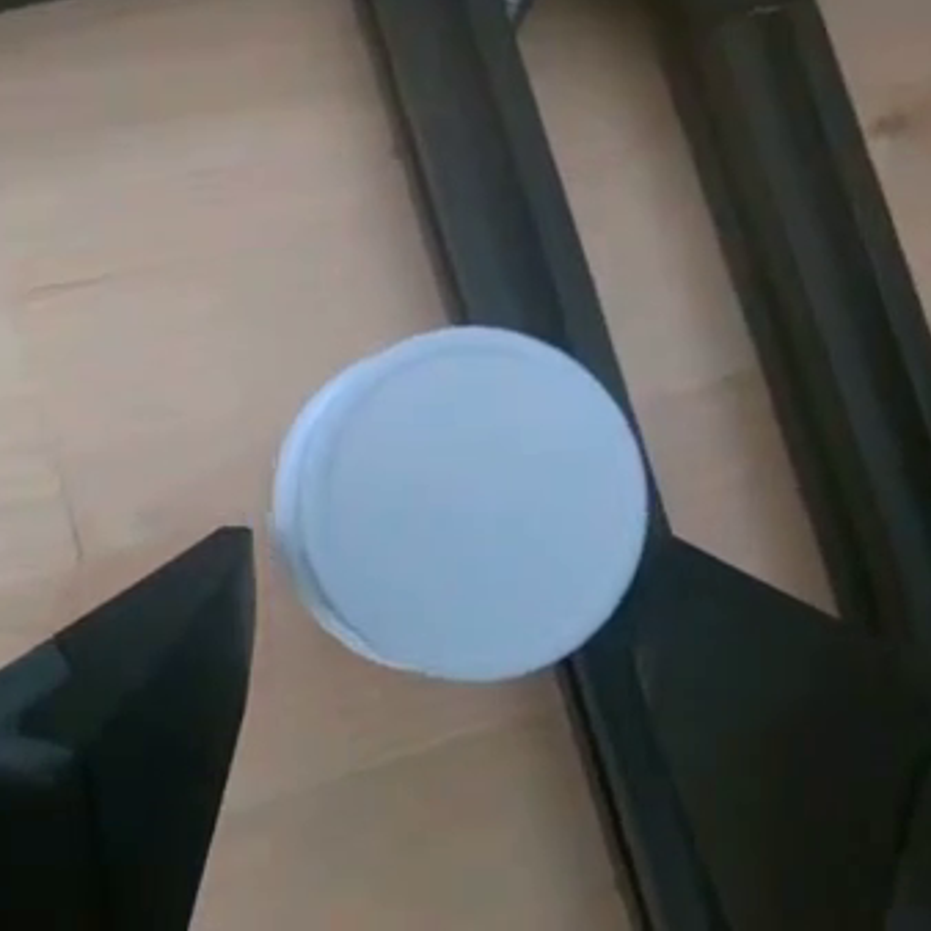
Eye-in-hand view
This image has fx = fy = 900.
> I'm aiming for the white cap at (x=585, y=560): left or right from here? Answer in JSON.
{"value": "right"}
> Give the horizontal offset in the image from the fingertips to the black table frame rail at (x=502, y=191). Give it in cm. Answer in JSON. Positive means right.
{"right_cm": 1.3}
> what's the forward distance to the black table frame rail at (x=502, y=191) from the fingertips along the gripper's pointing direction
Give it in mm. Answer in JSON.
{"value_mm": 59}
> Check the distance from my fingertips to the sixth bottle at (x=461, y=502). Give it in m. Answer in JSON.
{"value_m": 0.021}
